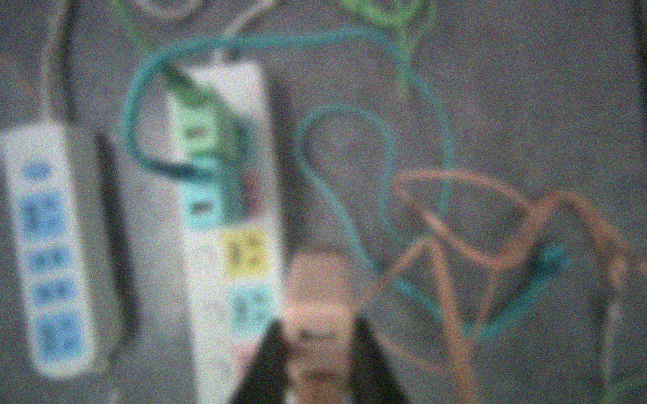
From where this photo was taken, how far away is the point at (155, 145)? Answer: 21.1 centimeters.
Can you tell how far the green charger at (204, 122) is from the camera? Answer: 13.5 centimeters.
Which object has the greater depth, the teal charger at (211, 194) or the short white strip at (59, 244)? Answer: The short white strip.
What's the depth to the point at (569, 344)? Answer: 21.4 centimeters.
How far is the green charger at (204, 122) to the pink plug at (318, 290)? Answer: 11.4 centimeters.
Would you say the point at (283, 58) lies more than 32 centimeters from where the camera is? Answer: No.
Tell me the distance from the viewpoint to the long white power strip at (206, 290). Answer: 17.9 centimeters.
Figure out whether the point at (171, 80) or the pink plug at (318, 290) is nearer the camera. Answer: The pink plug at (318, 290).
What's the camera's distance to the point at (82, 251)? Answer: 18.0 centimeters.
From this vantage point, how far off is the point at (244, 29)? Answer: 21.6 centimeters.
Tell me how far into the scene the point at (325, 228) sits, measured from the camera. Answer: 21.2 centimeters.
